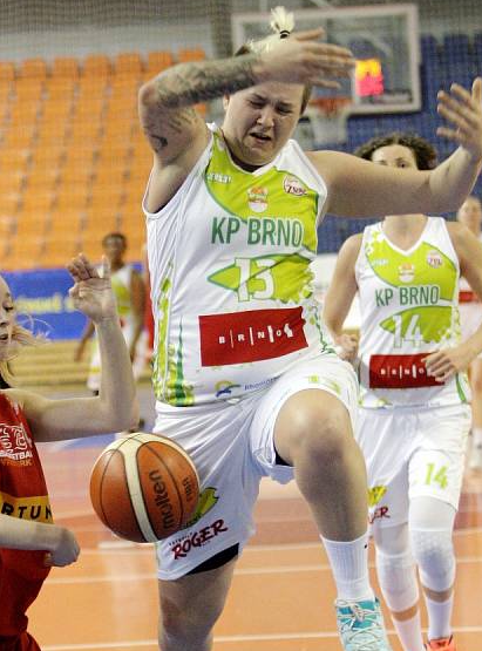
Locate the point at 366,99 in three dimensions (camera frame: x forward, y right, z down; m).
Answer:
(17.64, 1.62, -2.92)

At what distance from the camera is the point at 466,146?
12.0 feet

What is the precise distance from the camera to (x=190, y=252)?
3.63 m

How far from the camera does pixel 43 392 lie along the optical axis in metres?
16.5

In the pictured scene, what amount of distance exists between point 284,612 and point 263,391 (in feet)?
10.3

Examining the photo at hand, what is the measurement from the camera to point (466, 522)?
27.7 ft

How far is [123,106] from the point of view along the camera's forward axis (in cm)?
2080

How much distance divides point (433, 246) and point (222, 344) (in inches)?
75.2

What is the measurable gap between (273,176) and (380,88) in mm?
14344

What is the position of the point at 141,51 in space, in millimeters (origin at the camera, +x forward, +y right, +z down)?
(21797, -1596, -4384)

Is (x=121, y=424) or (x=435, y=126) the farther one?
(x=435, y=126)

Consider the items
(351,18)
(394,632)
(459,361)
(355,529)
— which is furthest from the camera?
(351,18)

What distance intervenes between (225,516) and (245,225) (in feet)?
2.66

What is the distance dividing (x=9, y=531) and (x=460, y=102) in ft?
5.44

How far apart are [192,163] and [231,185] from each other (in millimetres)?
118

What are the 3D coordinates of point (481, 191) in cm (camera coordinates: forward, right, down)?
(1946, 343, -190)

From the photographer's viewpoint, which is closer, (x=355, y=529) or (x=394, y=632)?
(x=355, y=529)

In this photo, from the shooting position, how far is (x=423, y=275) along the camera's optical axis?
5.27 meters

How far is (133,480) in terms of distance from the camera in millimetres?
3470

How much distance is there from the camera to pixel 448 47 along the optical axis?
66.5ft

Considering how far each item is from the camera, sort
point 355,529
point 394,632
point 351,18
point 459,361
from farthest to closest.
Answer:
point 351,18 > point 394,632 > point 459,361 > point 355,529

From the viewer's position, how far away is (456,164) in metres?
3.74

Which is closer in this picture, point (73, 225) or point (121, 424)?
point (121, 424)
